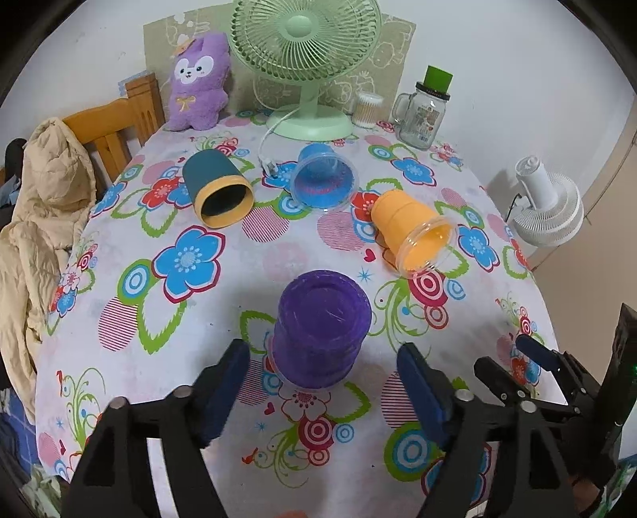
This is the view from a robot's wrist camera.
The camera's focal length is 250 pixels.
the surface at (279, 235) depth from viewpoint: 26 centimeters
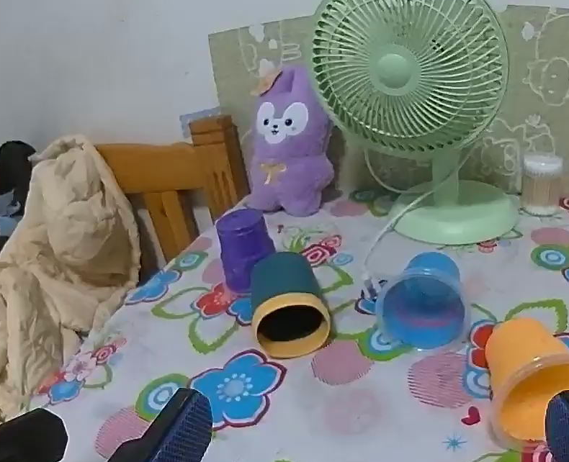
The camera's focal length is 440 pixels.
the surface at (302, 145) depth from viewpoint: 62 centimeters
